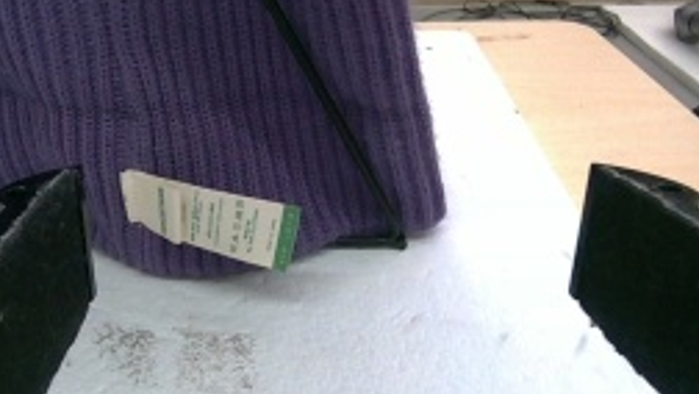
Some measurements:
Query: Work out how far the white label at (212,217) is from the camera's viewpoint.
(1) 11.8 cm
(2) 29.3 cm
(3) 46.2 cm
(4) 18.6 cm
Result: 4
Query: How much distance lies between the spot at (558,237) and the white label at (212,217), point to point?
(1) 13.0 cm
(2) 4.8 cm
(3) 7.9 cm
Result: 1
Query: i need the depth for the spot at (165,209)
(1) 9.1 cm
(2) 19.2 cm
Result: 2
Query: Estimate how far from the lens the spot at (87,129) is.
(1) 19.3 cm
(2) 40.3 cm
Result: 1
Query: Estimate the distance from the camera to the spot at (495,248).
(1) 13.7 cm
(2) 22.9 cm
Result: 2
